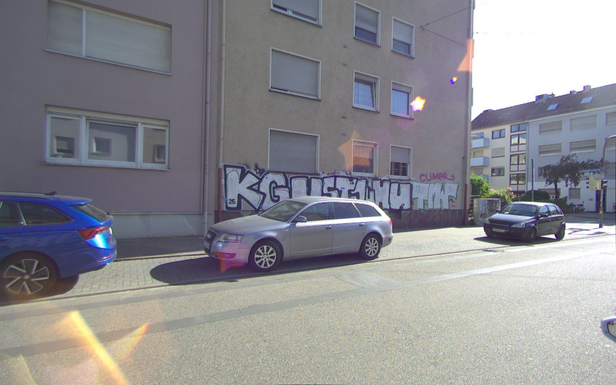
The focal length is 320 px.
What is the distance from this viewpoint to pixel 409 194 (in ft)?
48.5

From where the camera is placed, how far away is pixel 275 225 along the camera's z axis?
21.4ft

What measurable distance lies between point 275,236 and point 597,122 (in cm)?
4756

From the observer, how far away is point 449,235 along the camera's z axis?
1193cm

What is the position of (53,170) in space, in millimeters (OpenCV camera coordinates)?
(-6612, -600, 8130)

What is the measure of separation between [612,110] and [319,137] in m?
43.0

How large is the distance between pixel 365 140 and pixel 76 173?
10.2 m

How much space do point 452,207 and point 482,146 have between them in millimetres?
39571

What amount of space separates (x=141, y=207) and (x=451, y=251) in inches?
355

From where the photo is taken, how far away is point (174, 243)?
331 inches

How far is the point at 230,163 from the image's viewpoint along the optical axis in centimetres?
1047

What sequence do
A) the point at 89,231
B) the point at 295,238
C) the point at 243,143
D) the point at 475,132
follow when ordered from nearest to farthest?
the point at 89,231, the point at 295,238, the point at 243,143, the point at 475,132

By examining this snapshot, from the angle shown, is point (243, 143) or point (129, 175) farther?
point (243, 143)

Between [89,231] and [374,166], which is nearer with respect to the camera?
[89,231]

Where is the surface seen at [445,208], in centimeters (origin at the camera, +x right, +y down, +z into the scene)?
(694, 68, 1621)

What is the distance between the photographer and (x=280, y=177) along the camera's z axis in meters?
11.4

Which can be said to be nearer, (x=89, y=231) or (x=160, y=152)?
(x=89, y=231)

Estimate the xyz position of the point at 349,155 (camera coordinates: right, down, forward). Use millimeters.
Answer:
(1990, -1930, 15919)

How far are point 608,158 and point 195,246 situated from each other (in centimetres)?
4746

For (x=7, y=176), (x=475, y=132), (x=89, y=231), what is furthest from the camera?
(x=475, y=132)

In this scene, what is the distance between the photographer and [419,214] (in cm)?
1523

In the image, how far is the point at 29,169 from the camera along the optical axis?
7.90 metres

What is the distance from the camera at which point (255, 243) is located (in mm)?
6366
